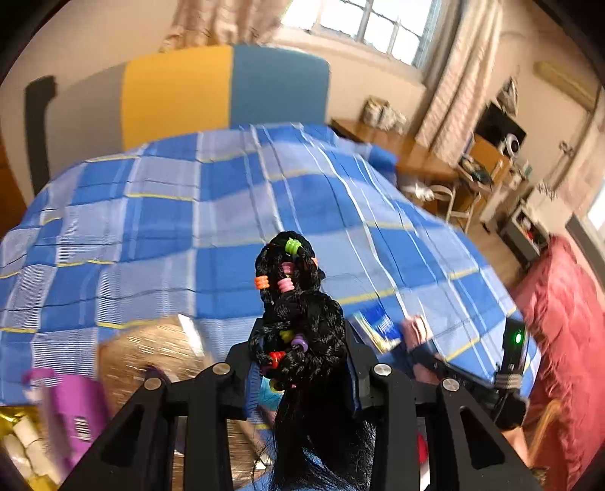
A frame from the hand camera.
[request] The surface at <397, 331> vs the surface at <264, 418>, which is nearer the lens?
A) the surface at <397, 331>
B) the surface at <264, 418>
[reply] B) the surface at <264, 418>
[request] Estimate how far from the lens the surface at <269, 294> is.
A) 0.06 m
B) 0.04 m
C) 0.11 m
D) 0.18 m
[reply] C) 0.11 m
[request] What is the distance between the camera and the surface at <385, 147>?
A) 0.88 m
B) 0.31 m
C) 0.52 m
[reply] A) 0.88 m
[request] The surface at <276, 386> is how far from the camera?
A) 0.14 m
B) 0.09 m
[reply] B) 0.09 m
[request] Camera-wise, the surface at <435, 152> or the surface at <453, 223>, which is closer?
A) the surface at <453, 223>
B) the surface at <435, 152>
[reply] B) the surface at <435, 152>
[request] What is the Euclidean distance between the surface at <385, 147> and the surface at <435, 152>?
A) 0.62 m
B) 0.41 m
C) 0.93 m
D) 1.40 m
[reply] A) 0.62 m
